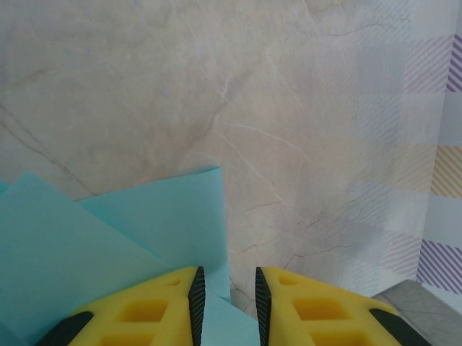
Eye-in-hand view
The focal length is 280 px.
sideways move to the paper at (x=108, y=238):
Left by 0.031 m.
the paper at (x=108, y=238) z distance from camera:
0.072 m.
